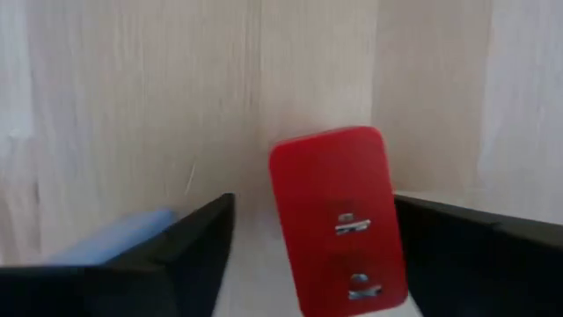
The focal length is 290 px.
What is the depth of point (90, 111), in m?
0.119
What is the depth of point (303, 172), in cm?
7.2
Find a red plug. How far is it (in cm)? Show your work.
Pixel: (336, 221)
Opposite edges: (283, 235), (396, 212)
Span in the image = √((396 − 283)² + (235 − 212)²) = 115 px
True span ≈ 2.9 cm
Distance from the camera = focal length × true span ÷ span in the image = 290 × 2.9 ÷ 115 = 7.3 cm
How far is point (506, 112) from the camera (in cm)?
12.0
